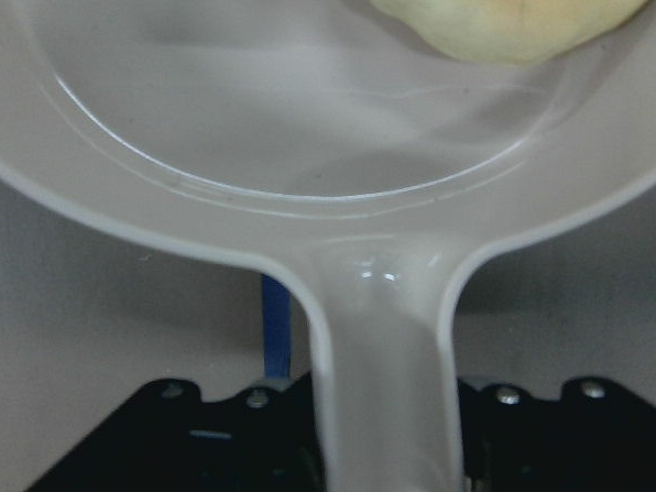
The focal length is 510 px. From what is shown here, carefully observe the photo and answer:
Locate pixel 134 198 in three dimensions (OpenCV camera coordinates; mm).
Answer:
(-54, -13, 144)

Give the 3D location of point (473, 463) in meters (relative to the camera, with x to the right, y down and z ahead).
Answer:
(0.030, 0.045, 0.104)

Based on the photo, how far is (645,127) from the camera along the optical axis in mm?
145

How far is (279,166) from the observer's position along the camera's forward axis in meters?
0.17

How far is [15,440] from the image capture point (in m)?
0.17

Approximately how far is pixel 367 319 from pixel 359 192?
6.1 cm

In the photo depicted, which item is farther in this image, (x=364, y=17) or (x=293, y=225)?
(x=364, y=17)

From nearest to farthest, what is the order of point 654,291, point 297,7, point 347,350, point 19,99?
1. point 347,350
2. point 19,99
3. point 297,7
4. point 654,291

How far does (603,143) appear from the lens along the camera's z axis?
0.497ft

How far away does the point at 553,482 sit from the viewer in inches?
3.36

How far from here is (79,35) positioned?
166 mm

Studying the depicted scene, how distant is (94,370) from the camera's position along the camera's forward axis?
0.580 ft

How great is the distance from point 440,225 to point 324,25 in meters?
0.08

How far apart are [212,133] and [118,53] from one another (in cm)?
4.0

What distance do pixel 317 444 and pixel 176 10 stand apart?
14.2 cm

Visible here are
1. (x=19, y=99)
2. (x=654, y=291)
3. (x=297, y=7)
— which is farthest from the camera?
(x=654, y=291)

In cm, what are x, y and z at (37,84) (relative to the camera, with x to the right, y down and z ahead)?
(-9.0, -5.0, 15.8)

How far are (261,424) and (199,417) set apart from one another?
0.041 feet

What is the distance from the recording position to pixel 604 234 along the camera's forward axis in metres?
0.19

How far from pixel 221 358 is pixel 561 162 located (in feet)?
0.43

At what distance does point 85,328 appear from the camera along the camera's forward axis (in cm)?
17.6

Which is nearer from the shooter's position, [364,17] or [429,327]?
[429,327]

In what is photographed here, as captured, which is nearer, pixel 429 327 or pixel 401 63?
pixel 429 327
